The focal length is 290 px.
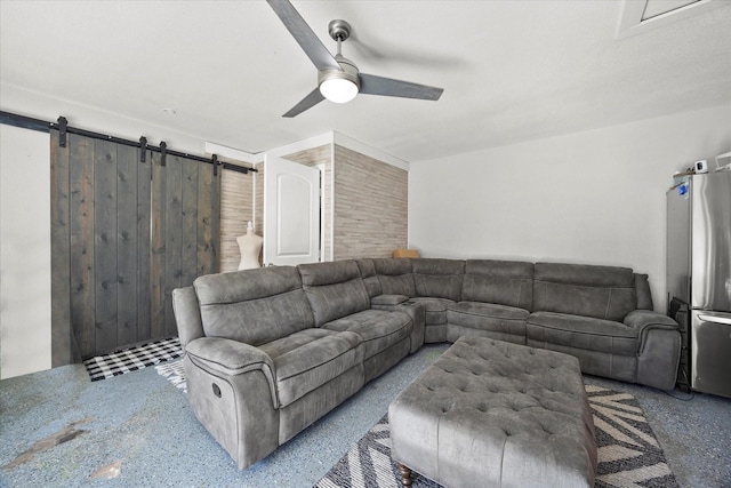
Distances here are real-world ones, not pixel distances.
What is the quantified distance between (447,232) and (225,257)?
10.7ft

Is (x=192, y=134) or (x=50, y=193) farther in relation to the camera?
(x=192, y=134)

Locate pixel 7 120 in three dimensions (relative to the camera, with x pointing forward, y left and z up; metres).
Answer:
(2.41, 3.01, 1.04)

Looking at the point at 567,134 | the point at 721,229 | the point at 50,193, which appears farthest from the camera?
the point at 567,134

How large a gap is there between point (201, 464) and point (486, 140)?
4097 mm

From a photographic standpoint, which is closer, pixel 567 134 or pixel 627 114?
pixel 627 114

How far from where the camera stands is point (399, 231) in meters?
4.66

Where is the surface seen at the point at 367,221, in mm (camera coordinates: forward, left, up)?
(4039, -24, 322)

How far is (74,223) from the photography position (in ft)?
8.96

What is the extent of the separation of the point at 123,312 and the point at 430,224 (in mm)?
4056

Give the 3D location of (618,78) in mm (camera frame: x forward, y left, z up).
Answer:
(2260, -1996, 1306)

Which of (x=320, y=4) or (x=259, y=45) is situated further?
(x=259, y=45)

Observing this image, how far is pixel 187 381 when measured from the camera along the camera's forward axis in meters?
1.82

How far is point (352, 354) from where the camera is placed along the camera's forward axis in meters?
1.98

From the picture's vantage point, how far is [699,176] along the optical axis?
2203mm

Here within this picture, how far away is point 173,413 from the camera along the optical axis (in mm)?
1938

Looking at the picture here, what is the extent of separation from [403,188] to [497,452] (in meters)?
3.99

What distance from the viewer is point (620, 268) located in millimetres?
2996

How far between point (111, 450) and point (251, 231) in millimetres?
2522

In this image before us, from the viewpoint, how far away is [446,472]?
121cm

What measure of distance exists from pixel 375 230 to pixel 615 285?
2790 mm

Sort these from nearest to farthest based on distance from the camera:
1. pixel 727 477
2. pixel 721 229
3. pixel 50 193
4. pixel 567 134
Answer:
pixel 727 477 < pixel 721 229 < pixel 50 193 < pixel 567 134

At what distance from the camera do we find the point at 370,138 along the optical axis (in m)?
3.72
